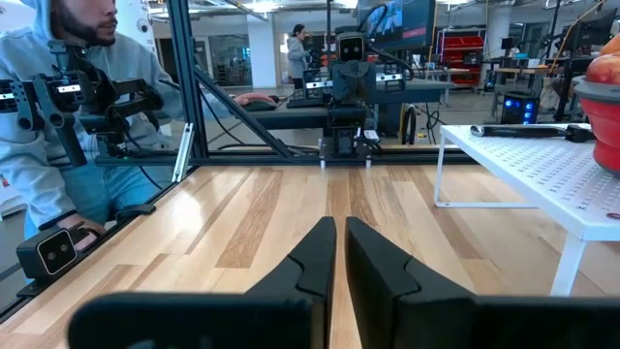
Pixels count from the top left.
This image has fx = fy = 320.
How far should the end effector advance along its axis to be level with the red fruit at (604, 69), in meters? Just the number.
0.17

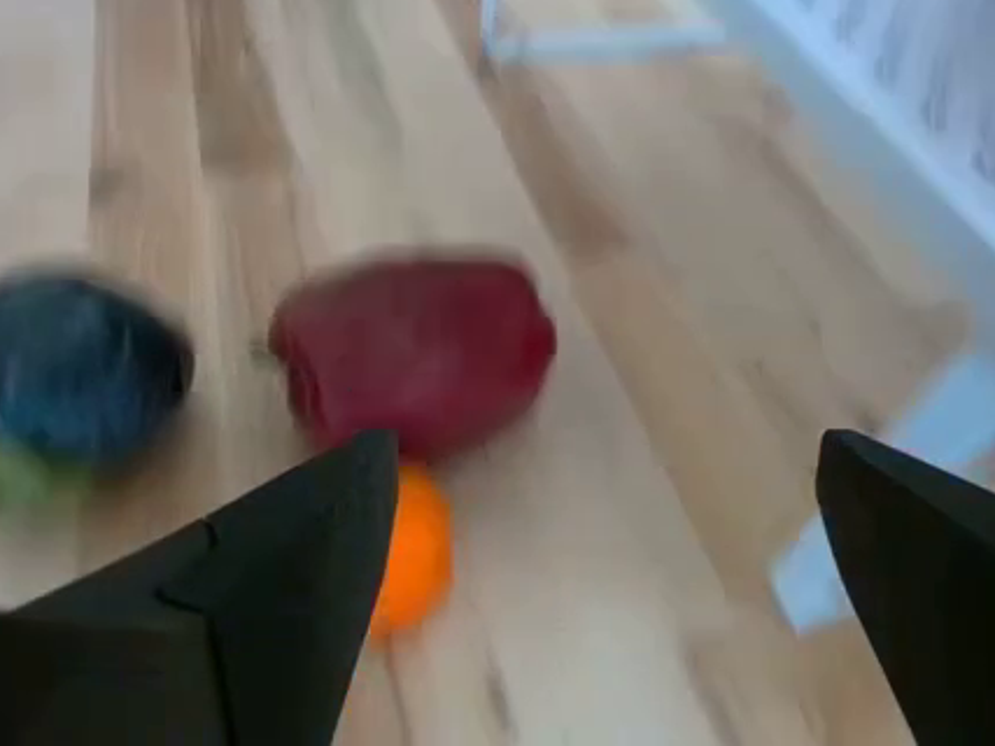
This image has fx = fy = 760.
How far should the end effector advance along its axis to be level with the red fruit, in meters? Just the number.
0.10

